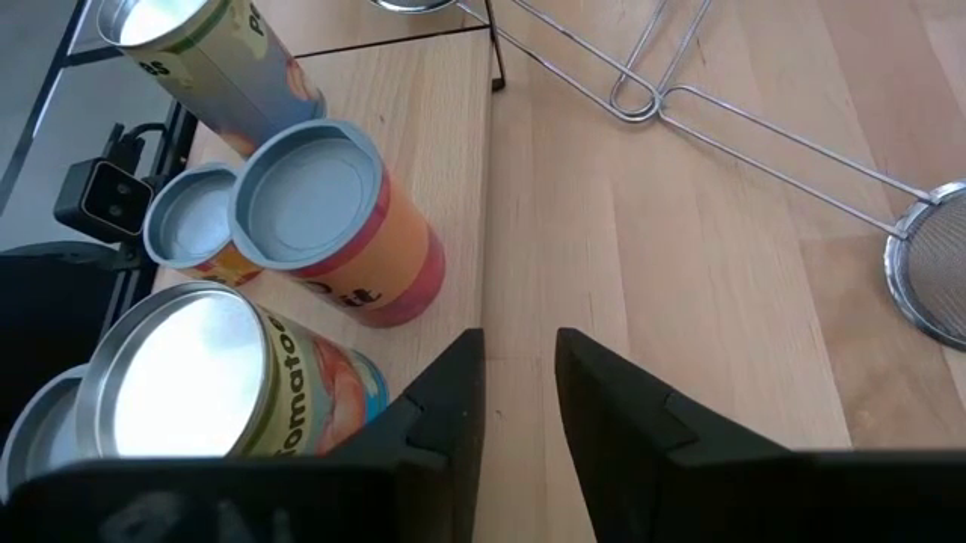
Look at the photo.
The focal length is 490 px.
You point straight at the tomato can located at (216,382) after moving 3.6 inches to the left and 1.1 inches down.
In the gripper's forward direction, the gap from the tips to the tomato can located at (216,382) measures 1.2 inches.
